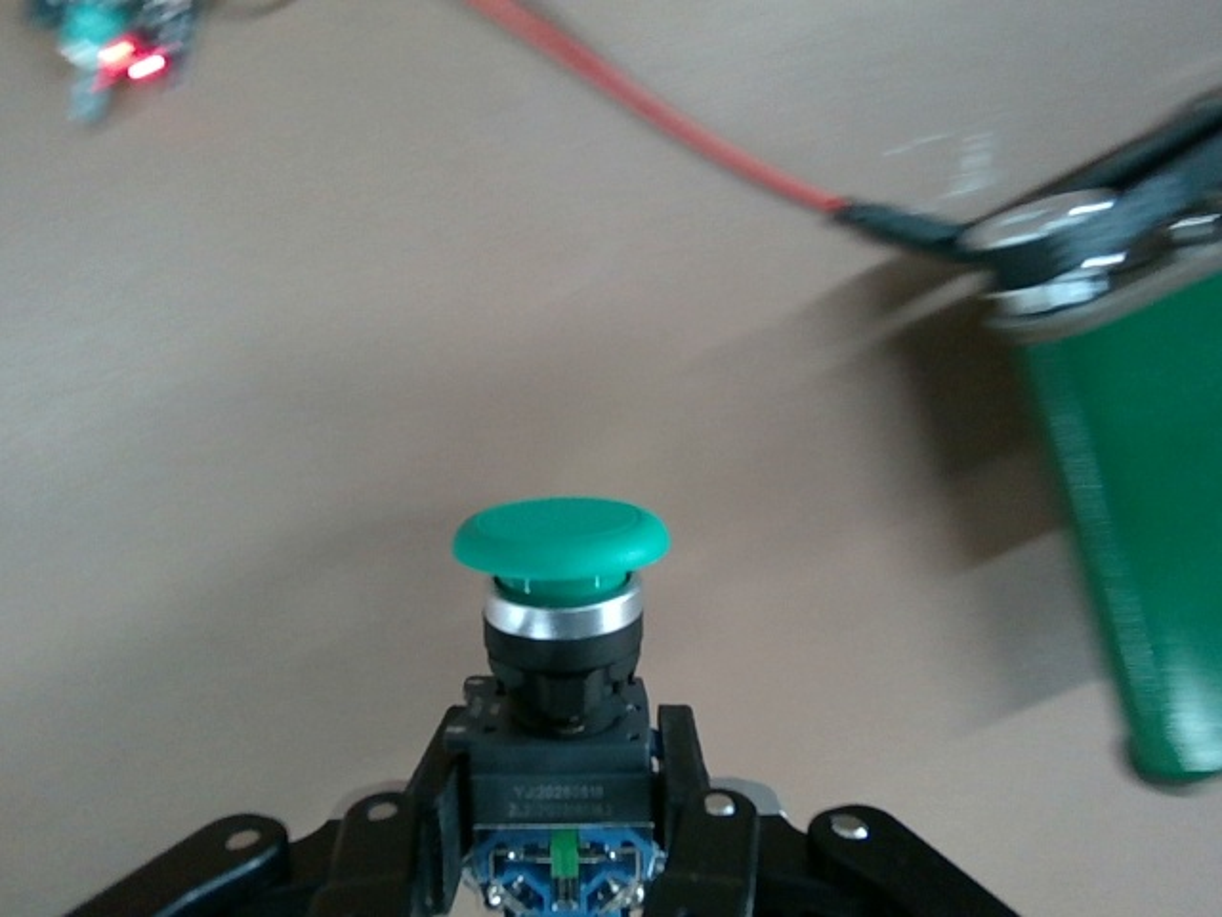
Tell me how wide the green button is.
~38 millimeters.

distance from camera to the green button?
~129 millimeters.

